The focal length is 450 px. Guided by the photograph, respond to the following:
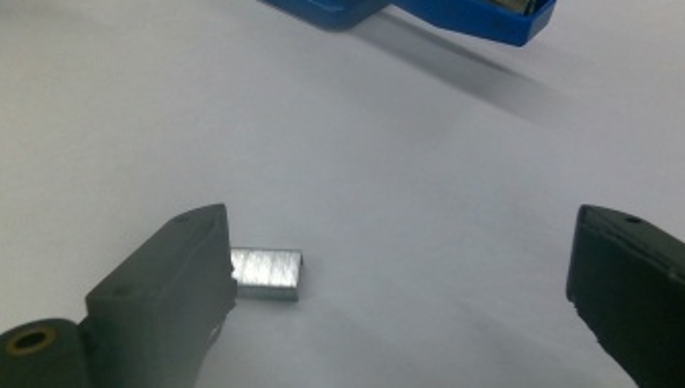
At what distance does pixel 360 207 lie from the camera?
14.9 centimetres

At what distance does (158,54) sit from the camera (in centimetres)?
20.4

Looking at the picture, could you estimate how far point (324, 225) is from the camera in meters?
0.145

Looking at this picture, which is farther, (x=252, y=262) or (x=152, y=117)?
(x=152, y=117)

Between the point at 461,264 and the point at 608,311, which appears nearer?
the point at 608,311

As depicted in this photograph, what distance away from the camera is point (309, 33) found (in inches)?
8.31

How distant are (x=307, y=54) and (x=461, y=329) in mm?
137

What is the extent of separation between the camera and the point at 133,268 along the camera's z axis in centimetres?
7.1

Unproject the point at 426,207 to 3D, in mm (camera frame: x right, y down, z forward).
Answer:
(28, 4, 149)

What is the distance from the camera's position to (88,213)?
0.492ft

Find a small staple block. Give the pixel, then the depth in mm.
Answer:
(268,272), 130 mm

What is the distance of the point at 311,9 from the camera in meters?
0.211

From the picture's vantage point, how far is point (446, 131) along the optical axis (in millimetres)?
170

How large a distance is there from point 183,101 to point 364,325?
0.119 m

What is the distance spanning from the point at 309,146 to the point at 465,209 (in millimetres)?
61

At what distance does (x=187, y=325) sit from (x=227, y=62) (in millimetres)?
151

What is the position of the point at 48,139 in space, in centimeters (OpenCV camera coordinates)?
(-11.1, -2.0, 17.2)
